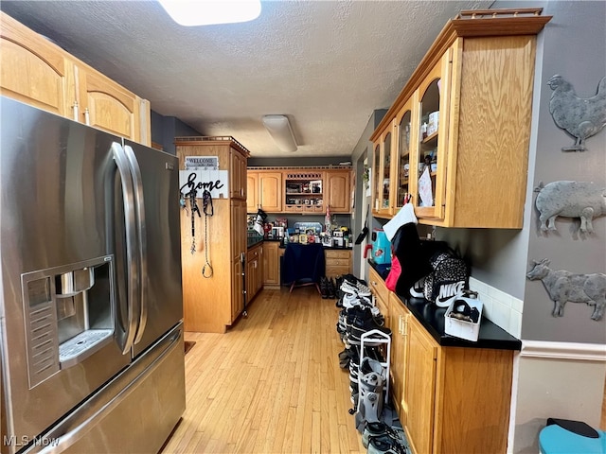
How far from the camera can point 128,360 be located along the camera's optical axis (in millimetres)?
1182

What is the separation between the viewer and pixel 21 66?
3.14 feet

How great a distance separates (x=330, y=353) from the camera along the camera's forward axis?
2547 mm

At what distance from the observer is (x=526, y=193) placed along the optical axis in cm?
106

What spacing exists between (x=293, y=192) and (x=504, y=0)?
3.86 meters

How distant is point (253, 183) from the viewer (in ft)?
16.1

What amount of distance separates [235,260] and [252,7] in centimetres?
242

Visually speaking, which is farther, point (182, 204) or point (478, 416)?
point (182, 204)

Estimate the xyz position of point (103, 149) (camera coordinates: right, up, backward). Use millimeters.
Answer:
(-769, 298, -1001)

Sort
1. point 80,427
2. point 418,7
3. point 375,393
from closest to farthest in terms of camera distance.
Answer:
point 80,427
point 418,7
point 375,393

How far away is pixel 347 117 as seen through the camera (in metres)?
2.96

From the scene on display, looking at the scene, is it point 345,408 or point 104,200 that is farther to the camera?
point 345,408

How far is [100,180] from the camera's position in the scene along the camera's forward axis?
993 mm

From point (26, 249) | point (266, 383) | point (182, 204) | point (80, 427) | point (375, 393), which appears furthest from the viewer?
point (182, 204)

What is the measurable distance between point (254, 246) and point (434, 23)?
3242mm

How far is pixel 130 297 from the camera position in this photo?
3.59 feet

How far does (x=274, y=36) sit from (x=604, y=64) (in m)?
1.54

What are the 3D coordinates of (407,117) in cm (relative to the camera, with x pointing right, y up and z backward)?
(70, 73, -173)

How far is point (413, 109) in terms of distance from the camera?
1541 mm

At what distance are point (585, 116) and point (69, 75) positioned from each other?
6.89 ft

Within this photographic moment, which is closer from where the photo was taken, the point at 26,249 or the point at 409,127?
the point at 26,249

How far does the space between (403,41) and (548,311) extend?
165 centimetres

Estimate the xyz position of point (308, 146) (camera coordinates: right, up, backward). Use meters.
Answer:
(0.09, 1.33, -4.28)
